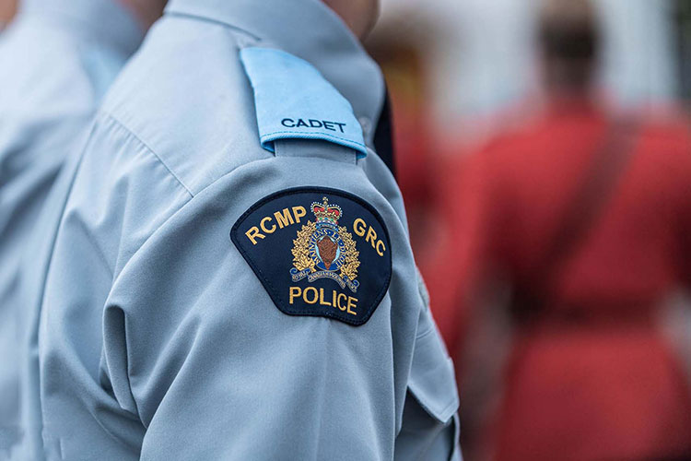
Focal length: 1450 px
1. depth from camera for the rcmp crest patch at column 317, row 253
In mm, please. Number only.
960
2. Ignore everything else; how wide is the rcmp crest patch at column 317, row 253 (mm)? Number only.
108
